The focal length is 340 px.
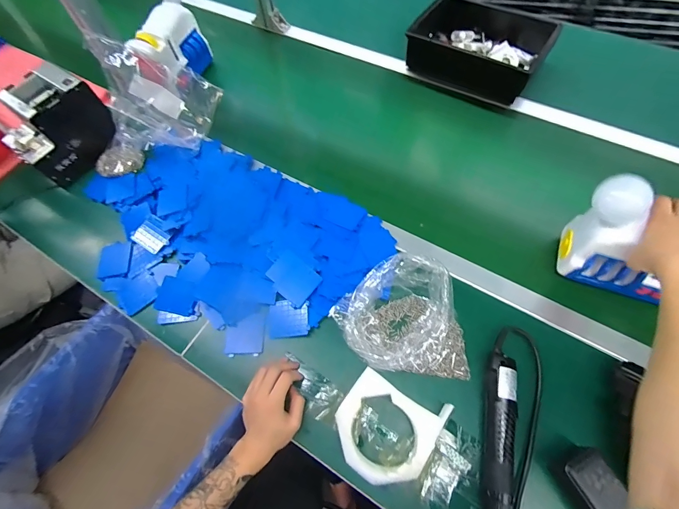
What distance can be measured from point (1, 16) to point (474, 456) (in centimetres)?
237.2

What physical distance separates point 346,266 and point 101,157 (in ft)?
1.830

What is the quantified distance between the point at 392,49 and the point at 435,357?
3.901ft

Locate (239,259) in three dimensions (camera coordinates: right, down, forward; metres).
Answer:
(-0.176, 0.009, 0.596)

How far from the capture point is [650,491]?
0.268 meters

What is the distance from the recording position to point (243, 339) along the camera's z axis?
1.816ft

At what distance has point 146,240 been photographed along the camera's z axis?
626 mm

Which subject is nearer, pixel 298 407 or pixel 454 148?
pixel 298 407

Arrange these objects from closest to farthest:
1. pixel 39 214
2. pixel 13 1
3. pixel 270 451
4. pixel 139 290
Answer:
pixel 270 451, pixel 139 290, pixel 39 214, pixel 13 1

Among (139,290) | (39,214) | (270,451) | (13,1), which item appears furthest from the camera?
(13,1)

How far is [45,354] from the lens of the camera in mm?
775

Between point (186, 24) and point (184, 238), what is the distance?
0.516m

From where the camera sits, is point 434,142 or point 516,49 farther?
point 434,142

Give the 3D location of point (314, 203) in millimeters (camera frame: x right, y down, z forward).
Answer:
(-48, -98, 651)

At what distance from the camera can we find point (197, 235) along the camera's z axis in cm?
61.3

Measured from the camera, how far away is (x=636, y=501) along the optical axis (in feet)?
0.894

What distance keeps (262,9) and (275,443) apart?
0.999m

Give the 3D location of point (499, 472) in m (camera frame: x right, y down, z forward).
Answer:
(0.202, 0.276, 0.431)

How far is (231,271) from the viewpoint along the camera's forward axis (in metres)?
0.593

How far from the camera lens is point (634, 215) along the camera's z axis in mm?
425

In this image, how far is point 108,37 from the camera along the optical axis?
596mm

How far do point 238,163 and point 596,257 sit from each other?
64.3 cm
